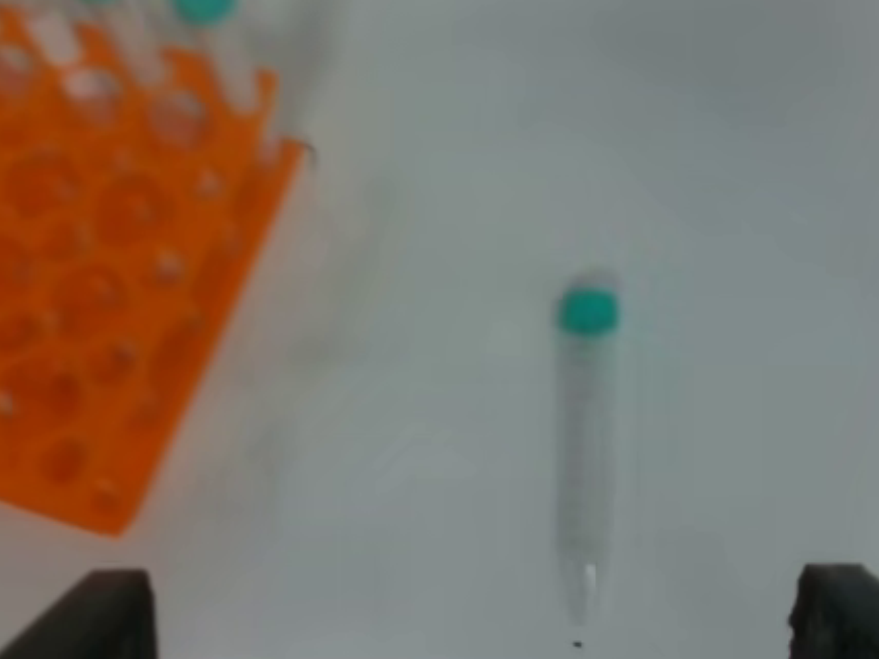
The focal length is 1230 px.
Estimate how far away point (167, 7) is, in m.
0.393
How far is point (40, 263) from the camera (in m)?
0.418
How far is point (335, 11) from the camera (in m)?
0.520
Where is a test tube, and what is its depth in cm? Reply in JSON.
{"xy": [586, 436], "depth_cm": 43.6}
